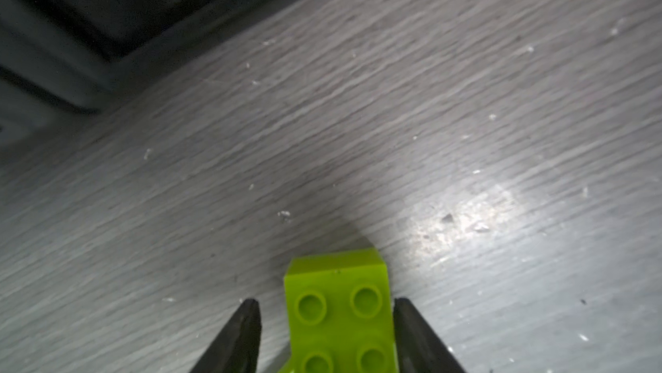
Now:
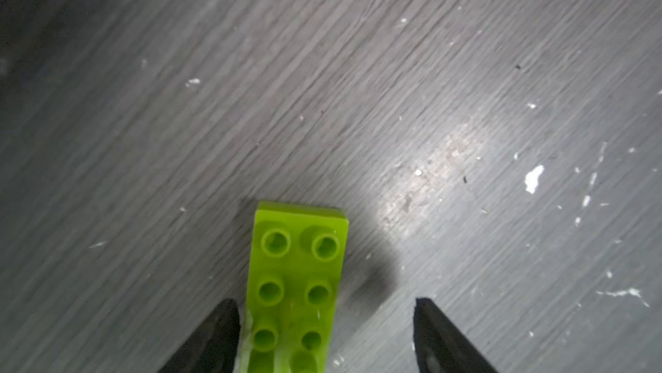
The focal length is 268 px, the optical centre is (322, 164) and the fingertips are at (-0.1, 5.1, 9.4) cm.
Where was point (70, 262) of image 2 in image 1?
[143, 304]
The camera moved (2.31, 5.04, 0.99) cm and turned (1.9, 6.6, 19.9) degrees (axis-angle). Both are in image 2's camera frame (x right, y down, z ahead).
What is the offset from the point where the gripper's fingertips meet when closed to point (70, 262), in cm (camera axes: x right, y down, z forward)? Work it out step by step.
In image 1: (143, 304)
Lens distortion: small
With the camera's turn undone = (143, 304) rotated by (-1.9, -6.6, -19.9) degrees = (159, 391)
Shift in y = 391 − 262 = 129 px
Pixels from centre = 391 − 164 = 227 px
Depth = (focal length × move down − pixels from centre × move ahead) ÷ shift = (268 × 5.04 − 227 × 0.99) ÷ 129 = (1350.72 − 224.73) ÷ 129 = 1125.99 ÷ 129 = 8.7 cm
Right of the camera ≈ -8.2 cm
Down from the camera ≈ 3.0 cm
From the fingertips = (right, down, depth) − fingertips = (-8.2, 3.0, 8.7) − (-0.1, 5.1, 9.4) = (-8.1, -2.1, -0.7) cm
Between the fingers? no
